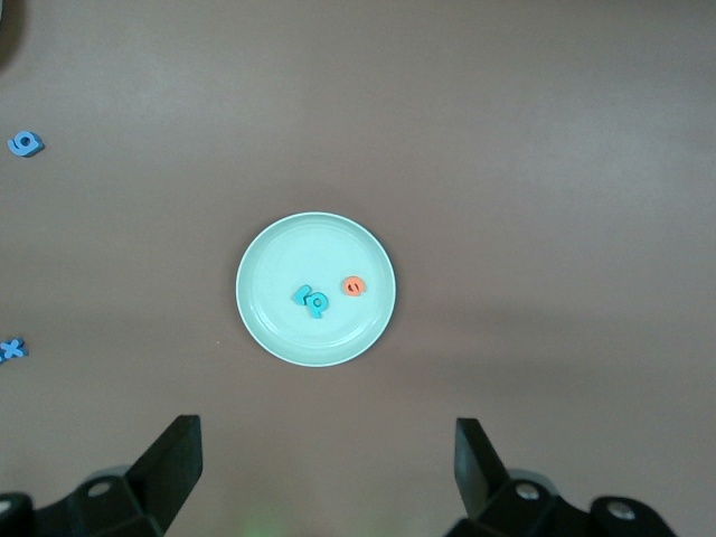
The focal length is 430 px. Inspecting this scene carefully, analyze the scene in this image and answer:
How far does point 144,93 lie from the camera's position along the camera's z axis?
511 millimetres

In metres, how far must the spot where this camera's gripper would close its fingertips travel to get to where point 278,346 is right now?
0.408

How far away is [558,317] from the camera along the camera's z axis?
1.907 ft

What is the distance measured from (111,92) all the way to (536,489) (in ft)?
1.942

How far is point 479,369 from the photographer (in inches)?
23.28

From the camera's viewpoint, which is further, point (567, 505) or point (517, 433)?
point (517, 433)

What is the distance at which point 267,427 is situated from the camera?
59.9cm

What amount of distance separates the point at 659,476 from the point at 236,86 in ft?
2.603

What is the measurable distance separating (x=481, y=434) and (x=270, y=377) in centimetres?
48.8

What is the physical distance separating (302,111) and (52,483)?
0.619 m

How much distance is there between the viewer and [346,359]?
21.91 inches

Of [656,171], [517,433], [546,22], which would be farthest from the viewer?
[517,433]

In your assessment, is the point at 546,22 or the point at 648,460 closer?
the point at 546,22

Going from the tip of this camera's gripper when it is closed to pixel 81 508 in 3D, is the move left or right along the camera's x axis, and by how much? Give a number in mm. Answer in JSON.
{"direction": "left", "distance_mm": 53}

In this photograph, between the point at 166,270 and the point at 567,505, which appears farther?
the point at 166,270

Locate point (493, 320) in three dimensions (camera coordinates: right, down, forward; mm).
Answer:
(178, 67, 579)

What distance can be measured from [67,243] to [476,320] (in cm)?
53.6

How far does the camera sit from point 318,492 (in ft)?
2.034

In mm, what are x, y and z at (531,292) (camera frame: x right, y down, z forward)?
(227, 30, 574)

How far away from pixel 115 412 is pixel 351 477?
13.37 inches

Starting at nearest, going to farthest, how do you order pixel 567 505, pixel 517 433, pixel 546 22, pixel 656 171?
pixel 567 505 < pixel 546 22 < pixel 656 171 < pixel 517 433

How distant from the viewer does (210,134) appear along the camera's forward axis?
523 mm

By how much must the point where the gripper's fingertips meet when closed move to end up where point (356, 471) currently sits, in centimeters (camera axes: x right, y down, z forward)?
(0.4, 22.7, 45.1)

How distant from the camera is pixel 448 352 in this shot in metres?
0.585

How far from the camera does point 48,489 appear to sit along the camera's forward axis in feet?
1.990

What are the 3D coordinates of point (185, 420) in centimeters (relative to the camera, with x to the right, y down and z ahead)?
(-5.8, 5.0, 14.3)

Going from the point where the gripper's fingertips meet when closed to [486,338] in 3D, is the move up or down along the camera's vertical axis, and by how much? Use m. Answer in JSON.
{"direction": "down", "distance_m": 0.032}
